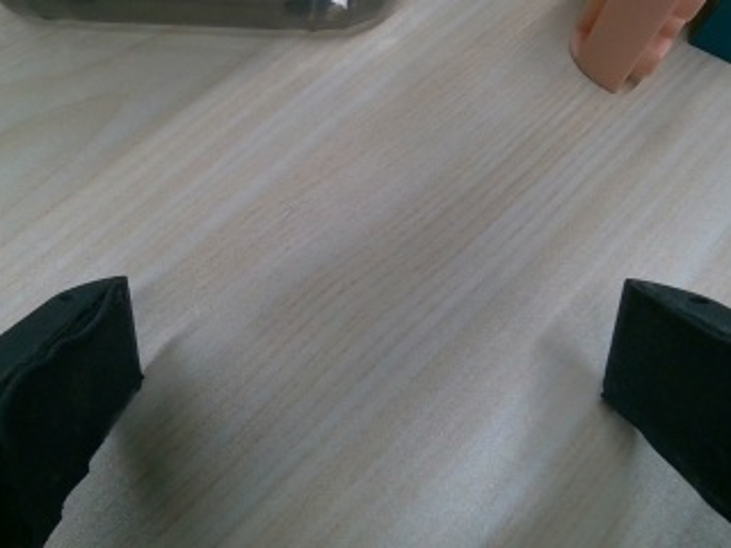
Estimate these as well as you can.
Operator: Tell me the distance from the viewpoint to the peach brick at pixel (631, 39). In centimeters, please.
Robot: 12.9 cm
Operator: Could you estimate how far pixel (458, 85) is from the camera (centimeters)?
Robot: 13.7 cm
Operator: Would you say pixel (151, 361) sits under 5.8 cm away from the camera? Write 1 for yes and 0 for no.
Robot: 0
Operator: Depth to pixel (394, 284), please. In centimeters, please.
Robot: 11.0 cm
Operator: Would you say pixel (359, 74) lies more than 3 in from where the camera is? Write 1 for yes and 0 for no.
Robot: 1
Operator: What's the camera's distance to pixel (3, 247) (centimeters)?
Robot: 10.7 cm
